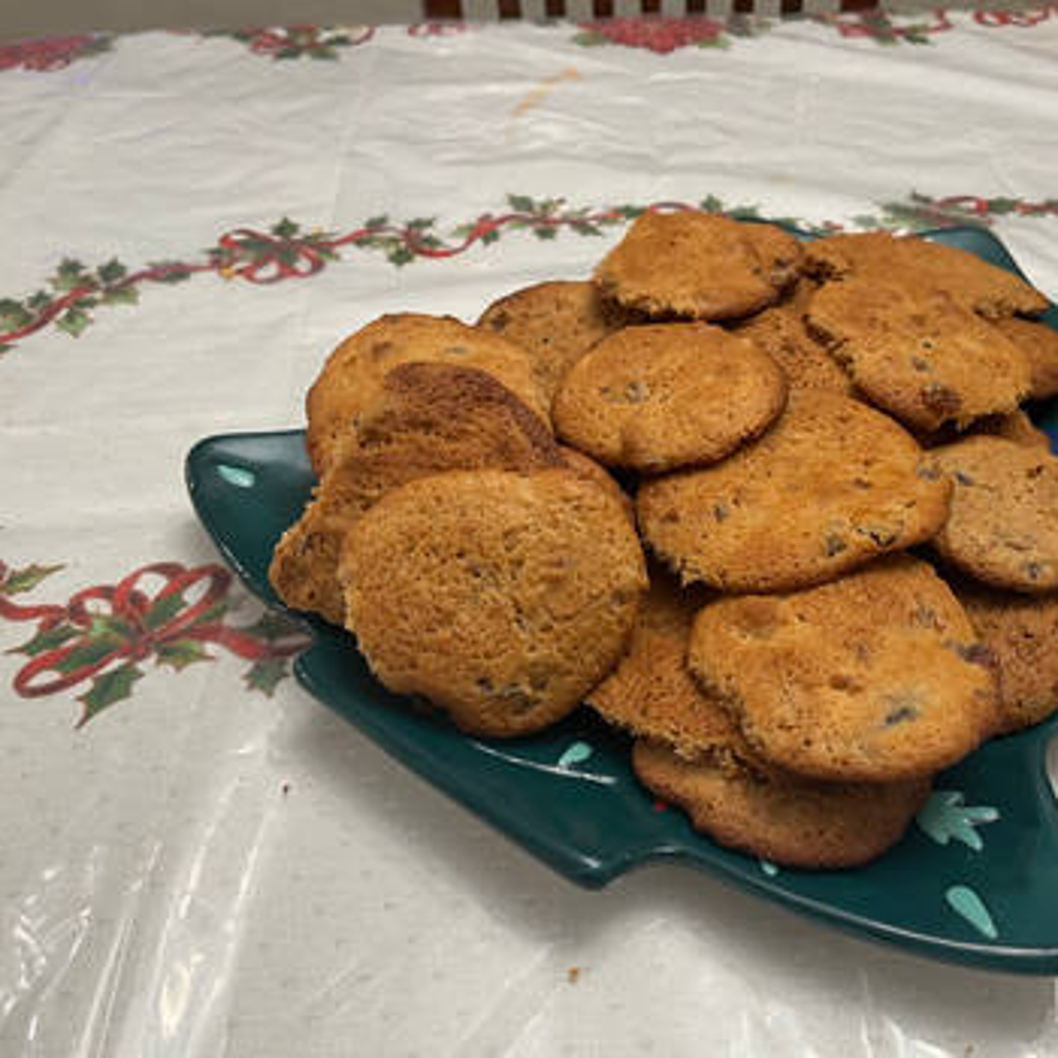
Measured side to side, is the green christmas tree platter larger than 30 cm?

no

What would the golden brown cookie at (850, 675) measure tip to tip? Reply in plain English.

Roughly 8.3 cm at its longest.

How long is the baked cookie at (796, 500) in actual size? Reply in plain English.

I make the baked cookie at (796, 500) about 8.8 cm.

